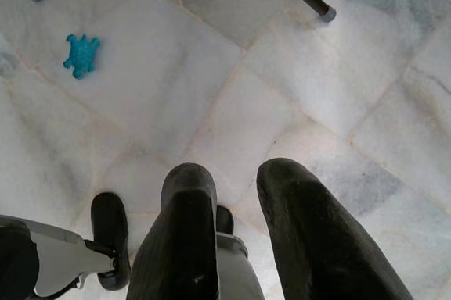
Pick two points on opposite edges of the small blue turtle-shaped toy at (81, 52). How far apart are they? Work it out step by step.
Physical span ≈ 9.4 cm
Edge pixels: (78, 79), (84, 34)
Span in the image = √((84 − 78)² + (79 − 34)²) = 45 px
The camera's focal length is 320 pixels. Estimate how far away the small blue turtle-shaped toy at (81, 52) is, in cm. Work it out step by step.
Distance from the camera = focal length × physical span ÷ span in the image = 320 × 9.4 ÷ 45 = 66.8 cm
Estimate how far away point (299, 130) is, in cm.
65.2
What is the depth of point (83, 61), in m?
0.659
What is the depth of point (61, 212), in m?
0.673
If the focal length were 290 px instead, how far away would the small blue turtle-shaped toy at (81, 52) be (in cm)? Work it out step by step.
Distance from the camera = focal length × physical span ÷ span in the image = 290 × 9.4 ÷ 45 = 60.6 cm
